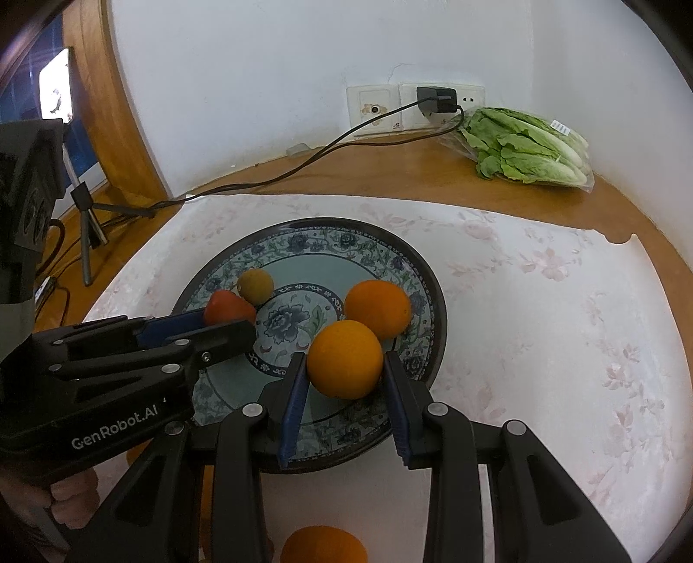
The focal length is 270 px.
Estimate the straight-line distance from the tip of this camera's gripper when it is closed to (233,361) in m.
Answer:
0.071

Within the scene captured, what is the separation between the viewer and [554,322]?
0.442 ft

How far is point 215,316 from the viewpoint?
0.453 ft

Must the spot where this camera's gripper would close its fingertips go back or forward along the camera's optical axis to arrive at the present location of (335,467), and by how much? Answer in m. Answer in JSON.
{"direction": "back", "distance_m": 0.022}

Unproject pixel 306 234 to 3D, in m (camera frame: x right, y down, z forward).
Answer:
(-0.030, -0.045, 0.203)

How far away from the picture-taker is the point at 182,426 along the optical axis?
0.210 feet

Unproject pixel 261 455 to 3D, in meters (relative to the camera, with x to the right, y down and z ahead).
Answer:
(-0.024, 0.047, 0.064)

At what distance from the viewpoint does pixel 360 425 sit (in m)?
0.109

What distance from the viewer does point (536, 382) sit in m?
0.115

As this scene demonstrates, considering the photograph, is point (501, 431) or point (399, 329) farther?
point (399, 329)

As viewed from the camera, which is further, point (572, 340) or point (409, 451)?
point (572, 340)

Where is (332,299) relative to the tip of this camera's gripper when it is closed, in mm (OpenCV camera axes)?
(-9, -31, 39)

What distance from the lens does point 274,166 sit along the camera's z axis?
36.4cm

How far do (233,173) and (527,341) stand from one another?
0.446 m

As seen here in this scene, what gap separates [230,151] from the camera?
0.358 m

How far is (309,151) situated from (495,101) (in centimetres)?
38.5

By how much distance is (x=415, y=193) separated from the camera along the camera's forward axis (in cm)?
25.9

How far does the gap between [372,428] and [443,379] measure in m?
0.049

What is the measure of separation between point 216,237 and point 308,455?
22.9 centimetres

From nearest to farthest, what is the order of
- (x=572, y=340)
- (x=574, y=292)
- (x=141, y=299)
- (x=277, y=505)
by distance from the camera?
(x=277, y=505) < (x=572, y=340) < (x=574, y=292) < (x=141, y=299)

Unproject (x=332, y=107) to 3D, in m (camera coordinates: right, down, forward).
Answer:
(-0.021, -0.291, 0.350)

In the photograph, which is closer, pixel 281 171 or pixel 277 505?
pixel 277 505

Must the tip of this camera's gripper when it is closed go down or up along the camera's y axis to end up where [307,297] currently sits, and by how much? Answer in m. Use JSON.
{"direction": "up", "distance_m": 0.032}

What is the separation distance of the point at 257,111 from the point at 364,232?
1.014 ft

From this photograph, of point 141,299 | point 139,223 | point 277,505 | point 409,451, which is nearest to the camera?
point 409,451

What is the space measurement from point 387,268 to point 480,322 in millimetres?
69

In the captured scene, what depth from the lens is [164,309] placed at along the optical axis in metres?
0.190
